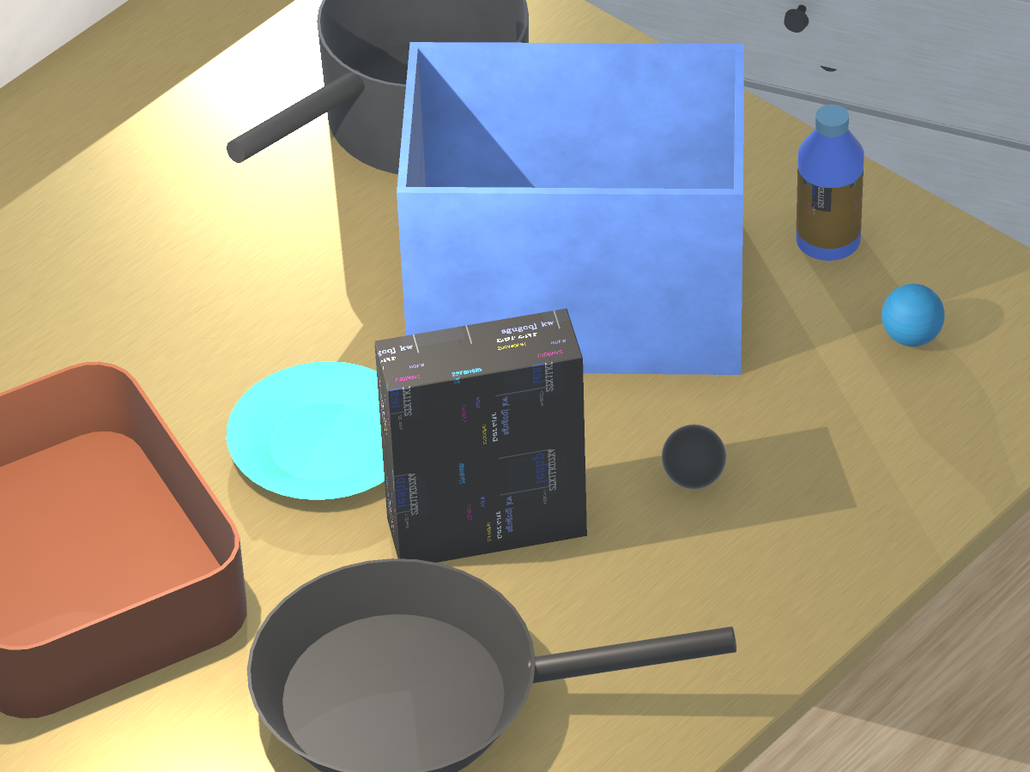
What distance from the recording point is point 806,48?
4.721m

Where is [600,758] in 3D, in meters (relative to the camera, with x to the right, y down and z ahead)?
(0.071, 0.308, 3.520)

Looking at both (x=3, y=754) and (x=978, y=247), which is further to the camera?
(x=978, y=247)

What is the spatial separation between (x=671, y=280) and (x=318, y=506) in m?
0.369

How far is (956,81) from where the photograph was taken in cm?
467.3

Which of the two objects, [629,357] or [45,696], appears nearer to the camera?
[45,696]

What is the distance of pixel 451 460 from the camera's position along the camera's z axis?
3.593m

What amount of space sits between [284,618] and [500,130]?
21.84 inches

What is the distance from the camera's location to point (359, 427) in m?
3.792

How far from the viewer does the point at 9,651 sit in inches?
138.11

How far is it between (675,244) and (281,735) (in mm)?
574

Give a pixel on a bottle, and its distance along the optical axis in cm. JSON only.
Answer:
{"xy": [829, 188], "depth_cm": 386.8}

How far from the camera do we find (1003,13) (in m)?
4.582

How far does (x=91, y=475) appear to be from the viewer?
12.338 ft

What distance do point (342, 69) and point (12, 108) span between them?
0.354 meters

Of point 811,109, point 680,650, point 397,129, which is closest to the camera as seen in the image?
point 680,650

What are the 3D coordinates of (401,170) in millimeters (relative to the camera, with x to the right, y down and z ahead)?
(-99, -188, 3709)

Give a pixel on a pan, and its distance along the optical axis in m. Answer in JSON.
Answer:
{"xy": [415, 666], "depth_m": 3.591}

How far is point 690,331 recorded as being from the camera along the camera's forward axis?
379.5 cm
